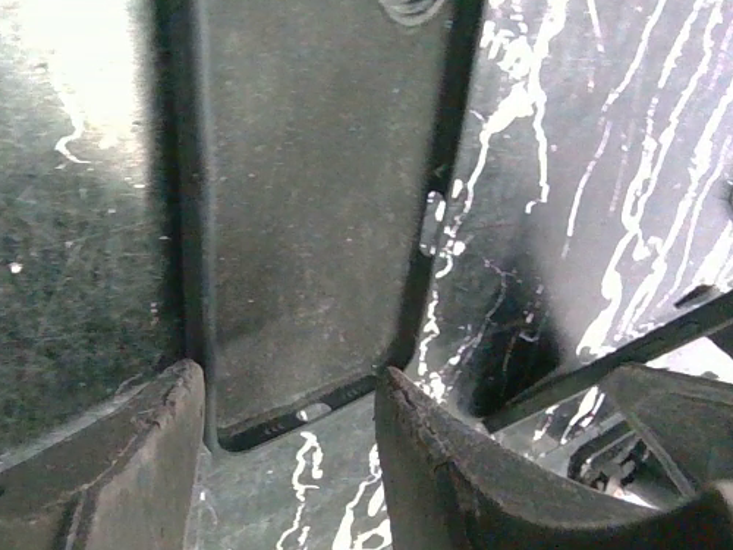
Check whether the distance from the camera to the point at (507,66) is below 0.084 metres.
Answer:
no
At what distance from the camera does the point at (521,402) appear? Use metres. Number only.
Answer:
0.28
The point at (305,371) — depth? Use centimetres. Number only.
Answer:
18
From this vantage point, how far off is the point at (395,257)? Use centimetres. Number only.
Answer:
18
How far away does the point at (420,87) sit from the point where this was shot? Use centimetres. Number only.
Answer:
16
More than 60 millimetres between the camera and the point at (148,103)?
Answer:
yes
